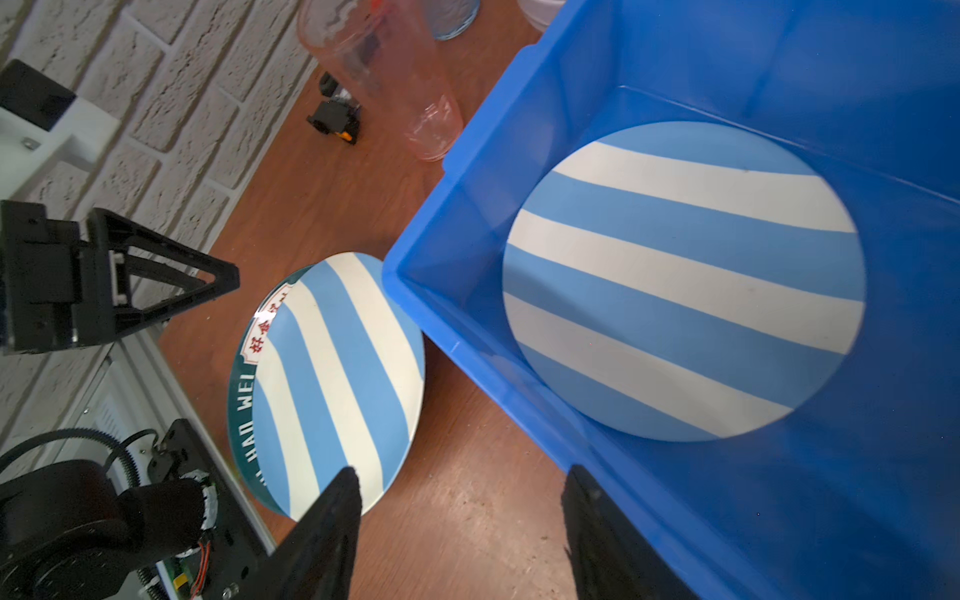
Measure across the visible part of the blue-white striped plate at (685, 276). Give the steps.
Physical span: about 19.9 cm
Edges: (679, 440), (689, 122)
Span in the image = sqrt((689 - 679)^2 + (440 - 122)^2) = 318 px
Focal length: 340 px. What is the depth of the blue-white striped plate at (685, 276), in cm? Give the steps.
Depth = focal length * physical span / span in the image = 340 * 19.9 / 318 = 21.3 cm
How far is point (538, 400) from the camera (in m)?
0.17
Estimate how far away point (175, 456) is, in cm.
36.4
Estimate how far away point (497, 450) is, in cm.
24.9
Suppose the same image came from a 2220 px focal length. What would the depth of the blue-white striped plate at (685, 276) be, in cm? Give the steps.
Depth = focal length * physical span / span in the image = 2220 * 19.9 / 318 = 138.9 cm
